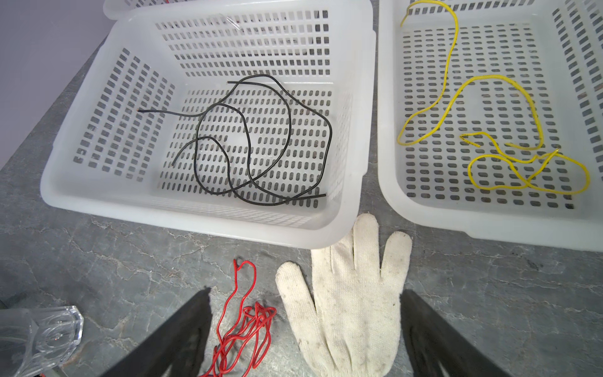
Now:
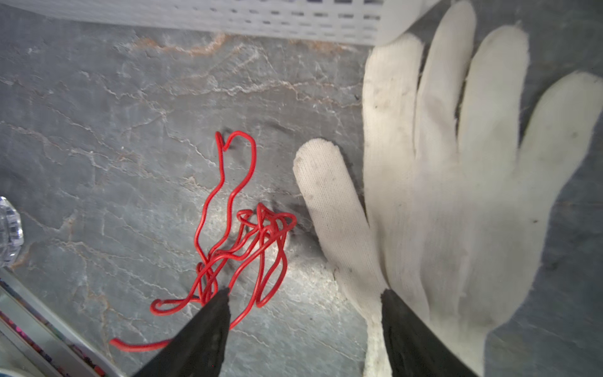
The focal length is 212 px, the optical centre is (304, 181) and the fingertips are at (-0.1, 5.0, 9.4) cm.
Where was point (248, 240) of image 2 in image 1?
[248, 326]
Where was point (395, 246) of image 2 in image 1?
[330, 325]
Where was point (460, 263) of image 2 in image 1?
[363, 332]
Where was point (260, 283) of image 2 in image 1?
[254, 355]
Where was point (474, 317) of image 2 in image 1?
[374, 366]
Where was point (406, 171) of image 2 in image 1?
[329, 280]
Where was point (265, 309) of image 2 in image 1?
[257, 375]
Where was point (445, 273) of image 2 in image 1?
[357, 339]
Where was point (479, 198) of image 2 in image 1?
[367, 293]
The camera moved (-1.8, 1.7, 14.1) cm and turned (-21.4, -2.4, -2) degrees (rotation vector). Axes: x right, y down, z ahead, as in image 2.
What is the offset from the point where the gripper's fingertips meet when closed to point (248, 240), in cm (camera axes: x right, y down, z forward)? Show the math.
In image 1: (248, 326)
Lens distortion: small
Corrected for the turn = (248, 326) rotated by (21.4, 2.4, 2) degrees = (262, 228)
Parallax in x = 262 - 248 = 14 px
Pixels from centre = 262 - 304 = -42 px
Depth = (focal length * move right - pixels from centre * move ahead) / parallax = (212 * (-1.8) - (-42) * 14.1) / 14 = (-381.6 - (-592.2)) / 14 = 210.6 / 14 = 15.0 cm
Right of the camera ≈ -4.0 cm
Down from the camera ≈ 3.9 cm
From the fingertips = (right, down, depth) - fingertips = (-4.0, 3.9, 15.0) - (-0.1, 5.0, 9.4) = (-3.9, -1.1, 5.6) cm
Between the fingers? no
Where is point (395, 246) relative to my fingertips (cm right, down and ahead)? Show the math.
In image 1: (330, 325)
Lens distortion: small
Corrected for the turn = (330, 325) rotated by (21.4, 2.4, 2) degrees = (331, 230)
Parallax in x = 331 - 395 = -64 px
Pixels from centre = 331 - 304 = 27 px
Depth = (focal length * move right - pixels from centre * move ahead) / parallax = (212 * (-1.8) - 27 * 14.1) / (-64) = (-381.6 - 380.7) / (-64) = -762.3 / (-64) = 11.9 cm
Right of the camera ≈ 5.1 cm
Down from the camera ≈ 3.4 cm
From the fingertips = (right, down, depth) - fingertips = (5.1, 3.4, 11.9) - (-0.1, 5.0, 9.4) = (5.2, -1.6, 2.5) cm
Between the fingers? no
